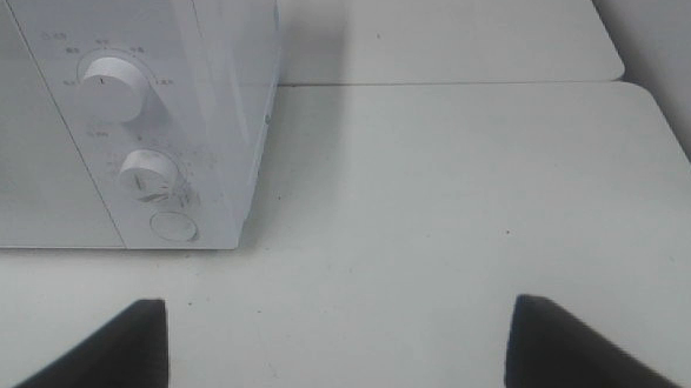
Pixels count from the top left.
required lateral move for the round button located at (171, 226): left
end effector to the round button located at (171, 226) axial: 31.9cm
